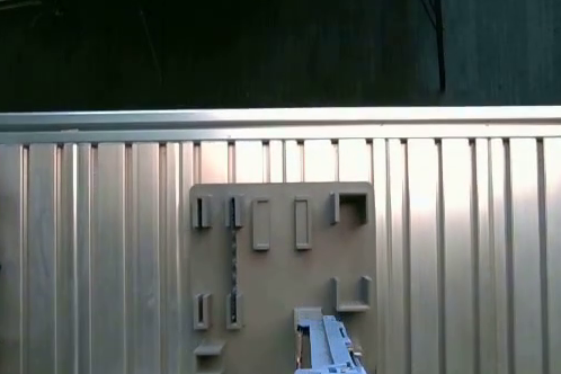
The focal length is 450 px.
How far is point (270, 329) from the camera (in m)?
0.50
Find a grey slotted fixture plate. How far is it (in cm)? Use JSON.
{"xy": [304, 236], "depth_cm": 49.4}
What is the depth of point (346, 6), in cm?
133.3
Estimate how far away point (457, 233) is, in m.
0.51
